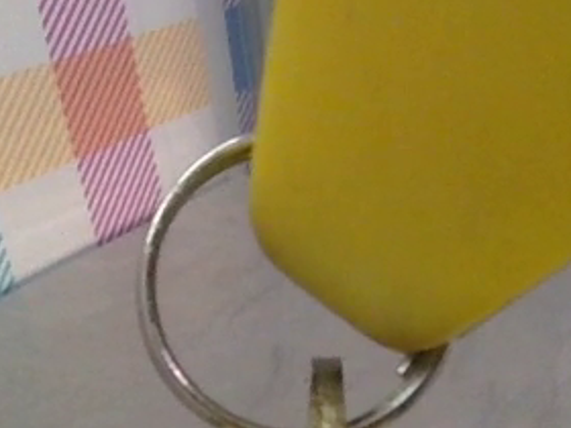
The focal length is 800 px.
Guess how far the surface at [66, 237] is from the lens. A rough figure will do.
72 cm
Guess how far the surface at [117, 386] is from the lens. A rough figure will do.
53 cm
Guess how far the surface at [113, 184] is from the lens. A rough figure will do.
75 cm
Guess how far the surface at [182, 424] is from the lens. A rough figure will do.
48 cm
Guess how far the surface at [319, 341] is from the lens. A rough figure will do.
55 cm
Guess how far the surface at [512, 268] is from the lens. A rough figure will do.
5 cm
